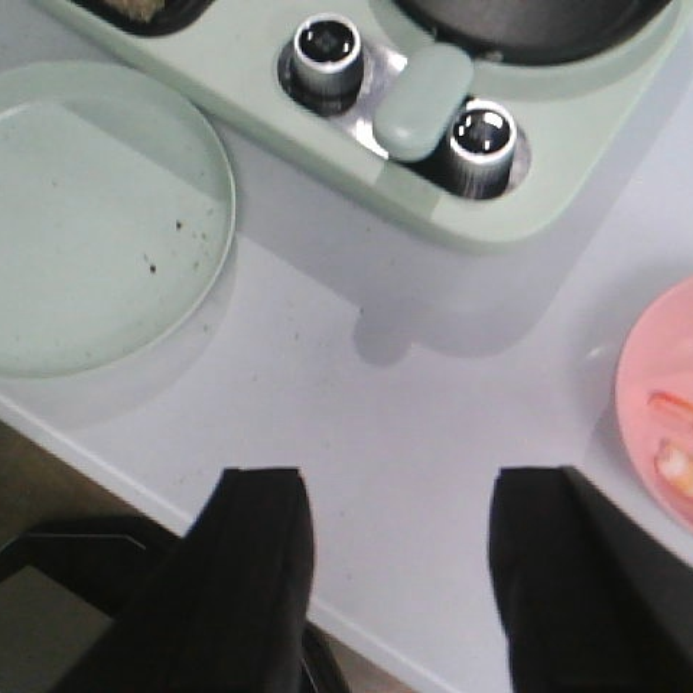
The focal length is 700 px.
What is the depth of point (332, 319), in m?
0.37
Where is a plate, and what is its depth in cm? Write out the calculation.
Position in the image: (81, 181)
Edge pixels: (80, 62), (80, 370)
Size in pixels = 370 - 62 = 308 px
Physical size ≈ 16.9 cm
Distance = focal length × physical size / size in pixels = 700 × 16.9 / 308 = 38.4 cm
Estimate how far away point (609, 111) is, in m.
0.34
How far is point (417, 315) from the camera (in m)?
0.37
